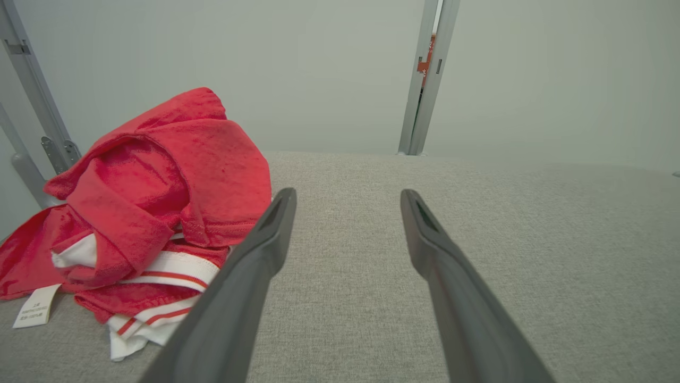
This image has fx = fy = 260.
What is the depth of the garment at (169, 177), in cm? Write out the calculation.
Real size ~ 16.5 cm
Edges: (76, 300), (223, 108)
Apparent size = sqrt((223 - 76)**2 + (300 - 108)**2) = 242 px
Depth = focal length * real size / apparent size = 260 * 16.5 / 242 = 17.7 cm
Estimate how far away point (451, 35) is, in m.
0.612
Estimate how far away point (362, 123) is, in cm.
72.0
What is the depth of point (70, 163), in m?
0.752
